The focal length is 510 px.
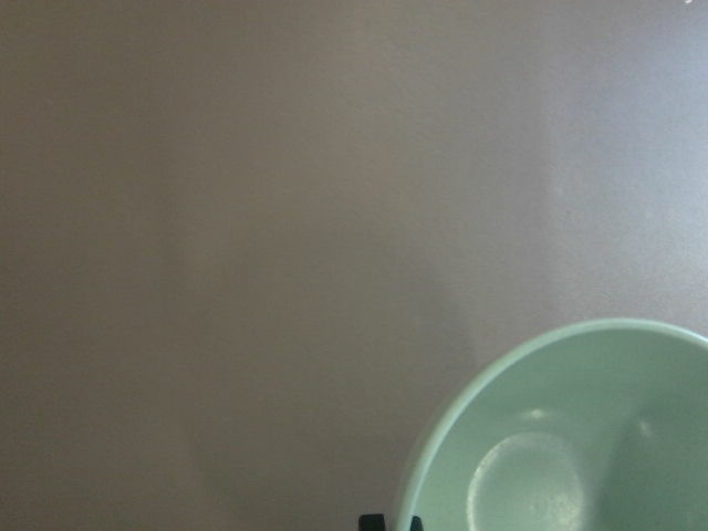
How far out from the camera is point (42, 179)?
0.674ft

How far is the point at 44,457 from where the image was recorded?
0.20 meters

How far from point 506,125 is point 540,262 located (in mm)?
74

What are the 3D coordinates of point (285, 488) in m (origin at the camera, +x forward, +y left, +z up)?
(0.220, 0.029, -0.094)

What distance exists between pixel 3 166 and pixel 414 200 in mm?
174

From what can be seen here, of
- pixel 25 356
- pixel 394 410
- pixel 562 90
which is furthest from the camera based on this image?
pixel 562 90

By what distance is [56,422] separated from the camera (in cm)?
19.8

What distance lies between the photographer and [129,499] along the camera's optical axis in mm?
203

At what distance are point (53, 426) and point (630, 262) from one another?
0.29 metres

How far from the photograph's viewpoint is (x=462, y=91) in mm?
266

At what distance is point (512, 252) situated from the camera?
0.859 feet

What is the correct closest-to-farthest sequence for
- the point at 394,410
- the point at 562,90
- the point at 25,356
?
1. the point at 25,356
2. the point at 394,410
3. the point at 562,90

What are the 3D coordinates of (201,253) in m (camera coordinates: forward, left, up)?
(0.220, 0.065, 0.006)

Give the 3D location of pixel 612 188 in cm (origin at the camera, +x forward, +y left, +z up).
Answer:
(28.8, -14.4, 4.5)

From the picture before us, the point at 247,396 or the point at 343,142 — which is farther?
the point at 343,142

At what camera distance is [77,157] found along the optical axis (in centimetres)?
21.0

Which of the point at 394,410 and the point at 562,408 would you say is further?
the point at 394,410

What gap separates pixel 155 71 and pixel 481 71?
0.531 ft

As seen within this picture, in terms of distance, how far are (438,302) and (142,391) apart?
138 millimetres

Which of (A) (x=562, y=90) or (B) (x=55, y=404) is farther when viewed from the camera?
(A) (x=562, y=90)

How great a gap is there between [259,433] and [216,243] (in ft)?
0.27

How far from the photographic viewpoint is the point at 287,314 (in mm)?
228

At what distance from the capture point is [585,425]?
0.21 meters
